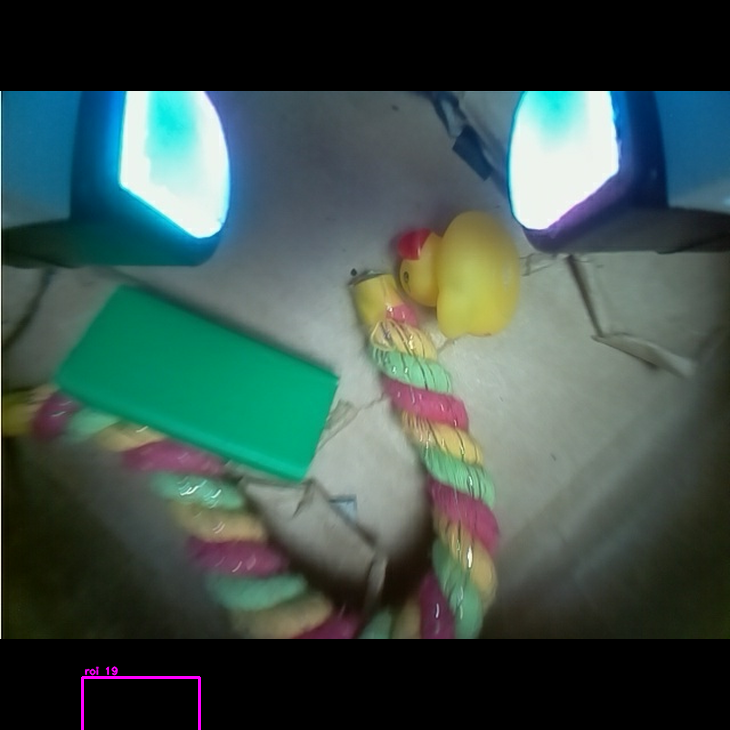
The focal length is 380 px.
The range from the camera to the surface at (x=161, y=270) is 10.4 cm.
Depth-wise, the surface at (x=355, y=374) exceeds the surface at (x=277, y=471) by 2.1 cm.
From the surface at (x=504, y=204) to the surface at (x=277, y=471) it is 9.9 cm.
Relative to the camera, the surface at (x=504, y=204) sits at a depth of 11.1 cm.
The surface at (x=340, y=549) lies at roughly 11.0 cm from the camera.
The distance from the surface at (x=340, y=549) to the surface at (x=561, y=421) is 7.9 cm.
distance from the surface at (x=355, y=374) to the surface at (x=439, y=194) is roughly 5.9 cm
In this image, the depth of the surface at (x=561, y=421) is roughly 11.8 cm.
